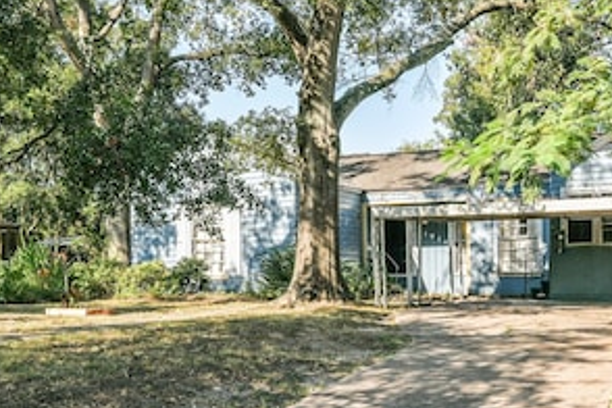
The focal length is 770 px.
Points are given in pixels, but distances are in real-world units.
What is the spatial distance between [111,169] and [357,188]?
7.34 m

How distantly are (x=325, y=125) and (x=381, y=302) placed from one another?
392 centimetres

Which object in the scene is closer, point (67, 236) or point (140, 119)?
point (140, 119)

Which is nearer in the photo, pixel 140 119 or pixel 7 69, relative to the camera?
pixel 7 69

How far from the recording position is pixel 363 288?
62.2 feet

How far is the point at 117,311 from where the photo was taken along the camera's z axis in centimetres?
1659

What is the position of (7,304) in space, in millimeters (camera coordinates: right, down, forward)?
(-7567, 2558, 18984)

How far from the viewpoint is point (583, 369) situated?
28.6 feet

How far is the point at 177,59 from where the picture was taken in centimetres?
2308

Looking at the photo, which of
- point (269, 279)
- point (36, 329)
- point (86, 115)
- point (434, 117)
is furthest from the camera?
point (434, 117)

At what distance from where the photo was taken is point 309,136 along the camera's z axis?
648 inches

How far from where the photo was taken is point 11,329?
41.8ft

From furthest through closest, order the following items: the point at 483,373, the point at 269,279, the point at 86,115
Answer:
1. the point at 269,279
2. the point at 86,115
3. the point at 483,373

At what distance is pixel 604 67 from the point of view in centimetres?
916

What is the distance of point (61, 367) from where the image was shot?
835 centimetres

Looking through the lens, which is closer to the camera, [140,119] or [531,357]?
[531,357]

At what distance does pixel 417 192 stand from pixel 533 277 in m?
3.75

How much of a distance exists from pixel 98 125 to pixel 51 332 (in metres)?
6.06

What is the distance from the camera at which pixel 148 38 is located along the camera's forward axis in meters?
23.3

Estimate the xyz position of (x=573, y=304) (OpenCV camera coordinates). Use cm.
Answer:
(608, 233, 1783)

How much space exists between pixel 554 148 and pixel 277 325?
6002 mm

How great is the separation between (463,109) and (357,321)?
813 inches

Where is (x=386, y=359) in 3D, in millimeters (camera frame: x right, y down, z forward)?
(1024, 2004, 9877)
